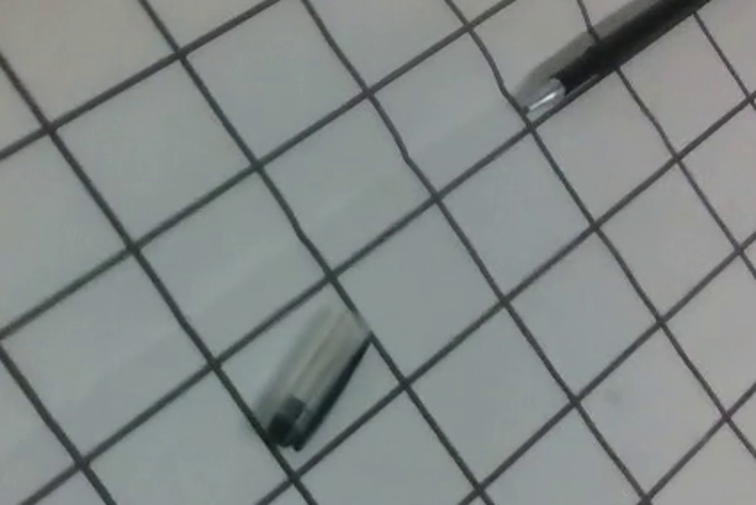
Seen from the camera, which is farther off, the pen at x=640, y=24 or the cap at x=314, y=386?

The pen

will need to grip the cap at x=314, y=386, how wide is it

Roughly 0.023 m

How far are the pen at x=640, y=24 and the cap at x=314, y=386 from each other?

Roughly 0.219 m

